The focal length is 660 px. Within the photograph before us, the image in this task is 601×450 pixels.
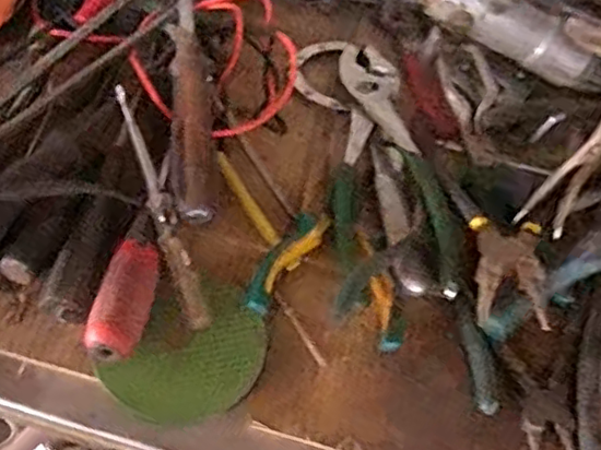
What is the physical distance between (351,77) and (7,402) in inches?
13.29

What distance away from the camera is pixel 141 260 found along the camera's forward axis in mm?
377

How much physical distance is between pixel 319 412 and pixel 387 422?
38 mm

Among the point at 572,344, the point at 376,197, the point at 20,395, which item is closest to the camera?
the point at 20,395

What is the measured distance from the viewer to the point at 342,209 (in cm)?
43.6

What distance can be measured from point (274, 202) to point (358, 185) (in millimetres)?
57

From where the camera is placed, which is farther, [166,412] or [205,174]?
[205,174]

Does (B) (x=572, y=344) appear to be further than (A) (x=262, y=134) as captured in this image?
No

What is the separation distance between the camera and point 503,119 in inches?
19.77

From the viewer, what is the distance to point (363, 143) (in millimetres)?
475

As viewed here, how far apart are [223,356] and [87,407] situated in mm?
83

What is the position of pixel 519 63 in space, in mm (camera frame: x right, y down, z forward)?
(156, -116, 524)

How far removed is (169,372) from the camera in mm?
366

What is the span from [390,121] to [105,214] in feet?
0.703

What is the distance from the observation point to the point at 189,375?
36.6 centimetres

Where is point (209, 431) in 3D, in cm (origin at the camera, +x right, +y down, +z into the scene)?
(-5.1, 11.5, 35.2)

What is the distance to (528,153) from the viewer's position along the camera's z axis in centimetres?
51.6

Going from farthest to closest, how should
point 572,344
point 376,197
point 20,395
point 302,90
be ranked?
point 302,90 → point 376,197 → point 572,344 → point 20,395

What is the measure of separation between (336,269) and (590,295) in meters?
0.148

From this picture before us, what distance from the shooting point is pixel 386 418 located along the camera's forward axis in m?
0.371

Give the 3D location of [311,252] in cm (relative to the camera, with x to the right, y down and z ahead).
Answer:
(0.6, 1.8, 41.8)

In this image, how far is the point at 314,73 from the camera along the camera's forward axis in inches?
20.91

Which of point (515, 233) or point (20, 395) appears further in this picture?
point (515, 233)
